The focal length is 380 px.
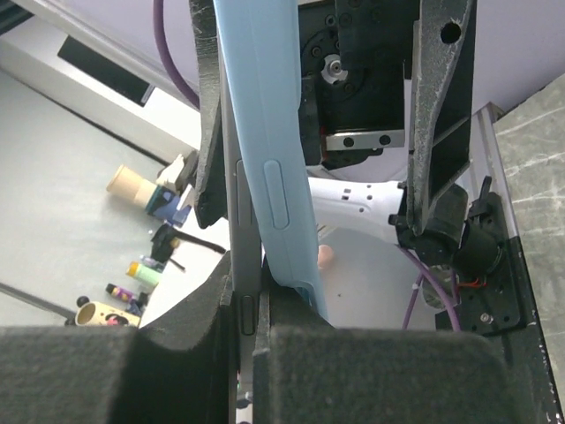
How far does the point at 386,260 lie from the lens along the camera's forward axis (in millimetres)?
685

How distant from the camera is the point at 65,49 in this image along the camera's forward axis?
0.781 m

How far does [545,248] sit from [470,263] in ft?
0.260

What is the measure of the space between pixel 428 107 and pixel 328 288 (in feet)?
2.258

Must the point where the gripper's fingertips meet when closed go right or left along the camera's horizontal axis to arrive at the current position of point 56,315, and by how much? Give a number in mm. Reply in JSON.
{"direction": "left", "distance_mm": 1411}

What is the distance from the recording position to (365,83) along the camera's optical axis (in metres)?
0.202

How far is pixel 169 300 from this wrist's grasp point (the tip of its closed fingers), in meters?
2.551

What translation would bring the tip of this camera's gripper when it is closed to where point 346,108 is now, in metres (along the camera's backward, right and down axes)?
(-0.064, 0.047, -0.075)

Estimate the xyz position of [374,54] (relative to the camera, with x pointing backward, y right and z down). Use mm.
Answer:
(-191, 45, -78)

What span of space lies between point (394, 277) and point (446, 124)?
19.73 inches

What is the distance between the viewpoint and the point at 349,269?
77.7 centimetres

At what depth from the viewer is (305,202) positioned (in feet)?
0.301

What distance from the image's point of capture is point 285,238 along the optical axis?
0.312ft

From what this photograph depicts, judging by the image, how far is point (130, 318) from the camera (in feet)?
7.373

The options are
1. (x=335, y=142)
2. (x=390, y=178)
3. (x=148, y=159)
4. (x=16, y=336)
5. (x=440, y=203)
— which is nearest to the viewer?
(x=16, y=336)

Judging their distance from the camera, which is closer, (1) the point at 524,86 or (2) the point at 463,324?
(2) the point at 463,324

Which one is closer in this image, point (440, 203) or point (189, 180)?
point (440, 203)

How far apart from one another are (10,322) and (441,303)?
254.7 cm

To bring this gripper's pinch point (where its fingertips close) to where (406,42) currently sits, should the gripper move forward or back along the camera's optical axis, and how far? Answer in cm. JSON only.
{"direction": "forward", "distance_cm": 3.5}

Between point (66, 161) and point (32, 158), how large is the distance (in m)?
0.230

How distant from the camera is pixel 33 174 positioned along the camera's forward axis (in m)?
2.699

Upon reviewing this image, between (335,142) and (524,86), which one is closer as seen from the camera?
(335,142)

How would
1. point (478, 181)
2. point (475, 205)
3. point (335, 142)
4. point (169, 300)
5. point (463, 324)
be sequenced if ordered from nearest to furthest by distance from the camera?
point (335, 142) → point (463, 324) → point (475, 205) → point (478, 181) → point (169, 300)

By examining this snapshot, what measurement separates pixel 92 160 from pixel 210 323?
3324 millimetres

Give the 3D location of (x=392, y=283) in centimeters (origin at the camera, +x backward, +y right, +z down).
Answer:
(-63.6, 18.0, 11.8)

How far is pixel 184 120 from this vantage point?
3272 millimetres

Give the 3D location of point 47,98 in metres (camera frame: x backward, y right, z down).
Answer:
(-3.058, -1.943, -0.936)
